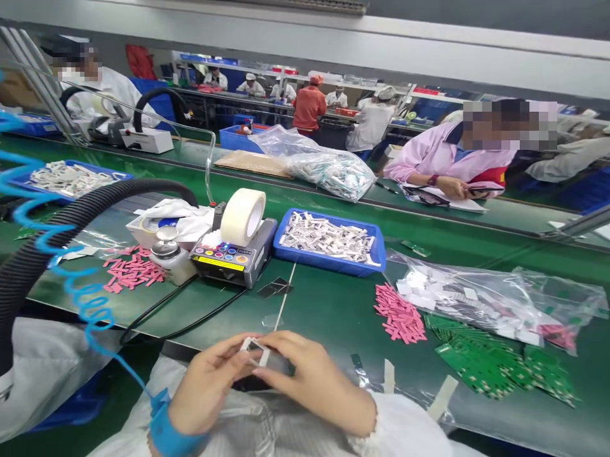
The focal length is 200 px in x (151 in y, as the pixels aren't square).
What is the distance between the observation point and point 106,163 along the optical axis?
2.975ft

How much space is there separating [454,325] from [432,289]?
9.0 cm

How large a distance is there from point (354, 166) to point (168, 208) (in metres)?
0.701

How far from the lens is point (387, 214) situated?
1466 millimetres

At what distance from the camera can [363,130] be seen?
2.948 meters

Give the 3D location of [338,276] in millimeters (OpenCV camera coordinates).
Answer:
(75, 150, 490)

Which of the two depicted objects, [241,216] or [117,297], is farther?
[117,297]

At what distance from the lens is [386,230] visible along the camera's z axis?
1214mm

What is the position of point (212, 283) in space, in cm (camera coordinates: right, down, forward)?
(-19.4, 15.2, 39.4)

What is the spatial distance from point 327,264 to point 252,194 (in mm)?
282

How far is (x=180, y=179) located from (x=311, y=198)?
0.885m

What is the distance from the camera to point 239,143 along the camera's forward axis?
1845 mm

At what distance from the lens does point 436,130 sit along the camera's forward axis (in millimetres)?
1027

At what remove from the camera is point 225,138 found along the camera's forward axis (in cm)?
179.3

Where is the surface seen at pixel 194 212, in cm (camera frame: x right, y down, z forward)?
(-23.3, -4.7, 38.7)

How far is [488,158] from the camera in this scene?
1.080 m

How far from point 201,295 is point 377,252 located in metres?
0.409

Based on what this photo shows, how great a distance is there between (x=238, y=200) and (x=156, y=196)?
0.430m

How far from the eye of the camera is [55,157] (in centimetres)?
77.6
